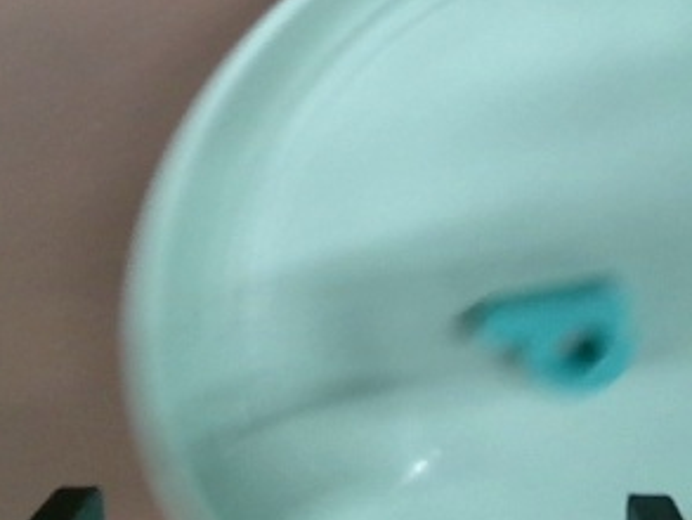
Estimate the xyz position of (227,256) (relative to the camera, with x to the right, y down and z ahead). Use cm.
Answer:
(-2.3, -0.1, 18.7)

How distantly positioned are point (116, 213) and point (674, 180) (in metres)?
0.117

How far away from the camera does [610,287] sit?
7.66 inches

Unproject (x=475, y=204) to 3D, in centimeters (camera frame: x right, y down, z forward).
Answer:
(2.7, -1.2, 18.7)

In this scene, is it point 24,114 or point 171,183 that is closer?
point 171,183

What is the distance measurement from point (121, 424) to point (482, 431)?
3.32 inches

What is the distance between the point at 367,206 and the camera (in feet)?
0.615

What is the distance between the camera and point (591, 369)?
19.7 centimetres

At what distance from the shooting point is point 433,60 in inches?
6.80

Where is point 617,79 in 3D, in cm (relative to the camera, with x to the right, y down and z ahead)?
(5.4, -3.6, 17.4)

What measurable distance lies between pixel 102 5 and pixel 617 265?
11.8cm

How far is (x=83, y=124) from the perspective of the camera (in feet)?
0.621

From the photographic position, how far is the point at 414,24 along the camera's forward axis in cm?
16.8

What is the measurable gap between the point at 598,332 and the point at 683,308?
2.0 centimetres

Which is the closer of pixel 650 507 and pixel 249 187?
pixel 650 507

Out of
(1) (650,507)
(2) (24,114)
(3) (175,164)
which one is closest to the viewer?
(1) (650,507)

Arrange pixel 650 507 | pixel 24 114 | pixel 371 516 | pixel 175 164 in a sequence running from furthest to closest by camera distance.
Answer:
pixel 371 516, pixel 24 114, pixel 175 164, pixel 650 507

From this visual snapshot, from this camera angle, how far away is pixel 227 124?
16.6 cm

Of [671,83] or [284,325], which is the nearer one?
[671,83]

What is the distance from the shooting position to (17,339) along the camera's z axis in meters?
0.213

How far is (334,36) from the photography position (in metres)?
0.164

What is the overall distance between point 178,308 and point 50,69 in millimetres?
54

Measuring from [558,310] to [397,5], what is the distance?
0.242ft
